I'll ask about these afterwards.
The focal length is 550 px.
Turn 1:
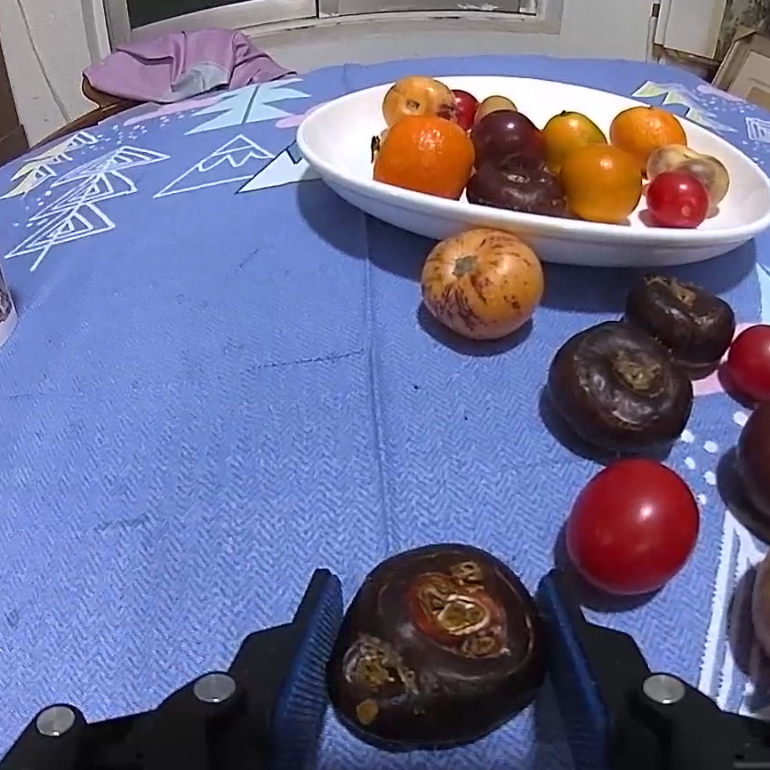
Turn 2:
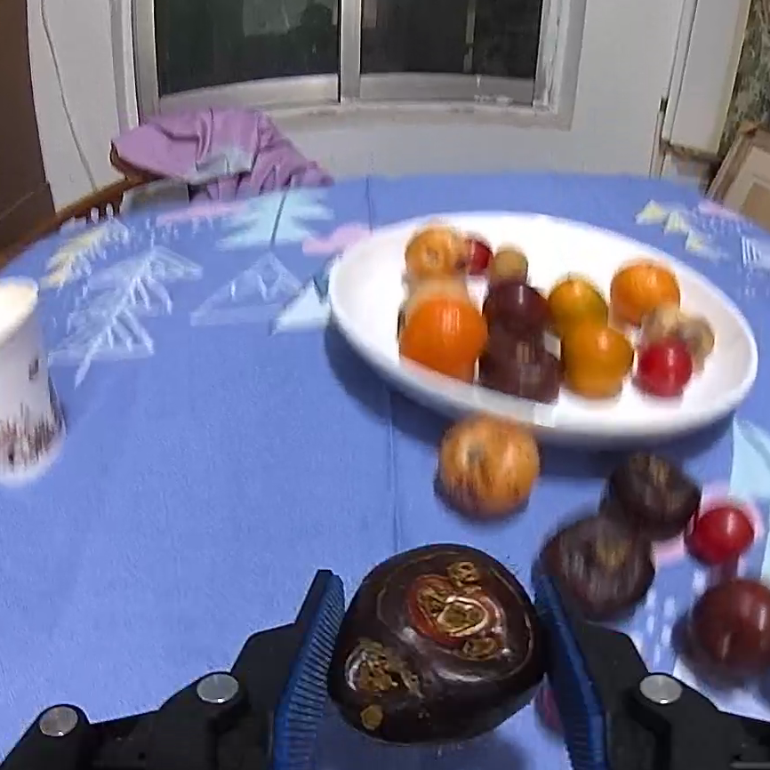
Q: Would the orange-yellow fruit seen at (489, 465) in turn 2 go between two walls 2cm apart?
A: No.
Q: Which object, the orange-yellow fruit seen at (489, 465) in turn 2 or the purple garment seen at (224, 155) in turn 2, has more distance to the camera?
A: The farther one is the purple garment.
